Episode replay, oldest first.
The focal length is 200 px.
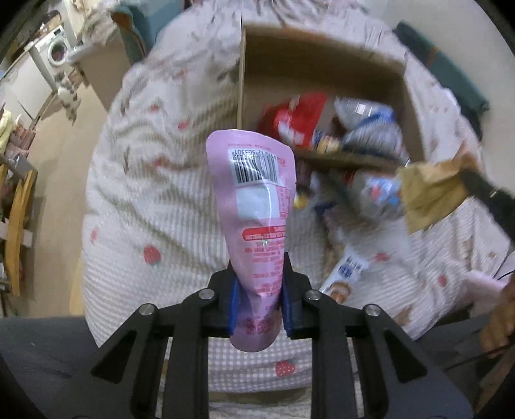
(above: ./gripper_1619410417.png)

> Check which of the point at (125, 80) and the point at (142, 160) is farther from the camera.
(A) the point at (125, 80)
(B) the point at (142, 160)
A
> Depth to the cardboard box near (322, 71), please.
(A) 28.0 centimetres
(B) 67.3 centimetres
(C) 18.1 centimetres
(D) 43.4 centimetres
A
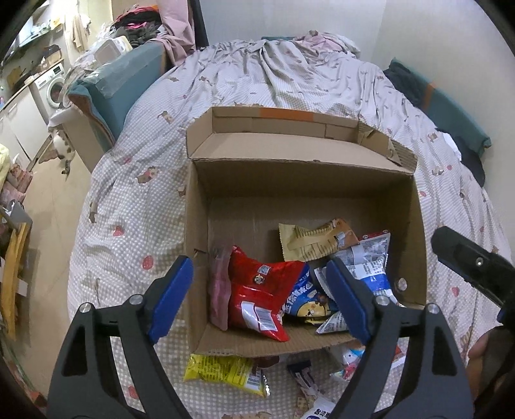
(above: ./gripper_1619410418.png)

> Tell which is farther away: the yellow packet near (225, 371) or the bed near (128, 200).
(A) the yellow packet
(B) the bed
B
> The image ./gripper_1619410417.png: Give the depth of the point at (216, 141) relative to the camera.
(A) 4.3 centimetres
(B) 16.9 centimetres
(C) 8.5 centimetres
C
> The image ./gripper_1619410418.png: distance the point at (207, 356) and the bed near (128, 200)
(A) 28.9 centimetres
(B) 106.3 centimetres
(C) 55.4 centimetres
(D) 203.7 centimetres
A
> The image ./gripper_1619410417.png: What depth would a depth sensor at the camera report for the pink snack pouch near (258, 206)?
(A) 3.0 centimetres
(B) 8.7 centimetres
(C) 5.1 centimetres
B
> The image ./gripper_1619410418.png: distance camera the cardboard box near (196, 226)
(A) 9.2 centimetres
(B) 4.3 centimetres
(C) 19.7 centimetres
C
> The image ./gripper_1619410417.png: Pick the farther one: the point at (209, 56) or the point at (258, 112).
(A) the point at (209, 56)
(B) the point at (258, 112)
A
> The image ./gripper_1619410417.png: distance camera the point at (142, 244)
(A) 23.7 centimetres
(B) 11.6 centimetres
A
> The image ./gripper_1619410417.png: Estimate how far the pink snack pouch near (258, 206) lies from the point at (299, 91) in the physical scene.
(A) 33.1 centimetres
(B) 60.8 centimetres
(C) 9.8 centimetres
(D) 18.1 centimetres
A
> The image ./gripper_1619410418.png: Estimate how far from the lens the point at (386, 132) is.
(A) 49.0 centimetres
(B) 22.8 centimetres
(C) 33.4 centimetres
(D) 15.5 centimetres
A
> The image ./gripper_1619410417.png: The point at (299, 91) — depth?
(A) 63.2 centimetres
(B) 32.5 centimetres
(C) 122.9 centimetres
B
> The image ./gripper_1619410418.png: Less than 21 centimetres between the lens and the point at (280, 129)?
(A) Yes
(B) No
B
